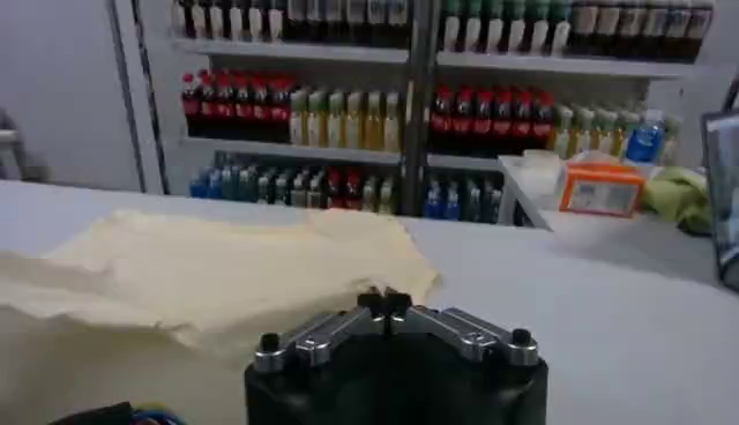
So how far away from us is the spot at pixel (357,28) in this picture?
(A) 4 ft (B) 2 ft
A

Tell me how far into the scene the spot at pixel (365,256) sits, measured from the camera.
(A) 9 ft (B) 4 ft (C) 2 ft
C

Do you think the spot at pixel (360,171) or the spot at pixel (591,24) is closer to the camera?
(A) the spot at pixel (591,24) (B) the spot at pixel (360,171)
A

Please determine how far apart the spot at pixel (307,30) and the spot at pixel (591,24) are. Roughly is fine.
3 ft

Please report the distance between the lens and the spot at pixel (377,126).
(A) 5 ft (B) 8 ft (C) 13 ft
A

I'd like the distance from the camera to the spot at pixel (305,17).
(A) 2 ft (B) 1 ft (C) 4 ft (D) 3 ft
C

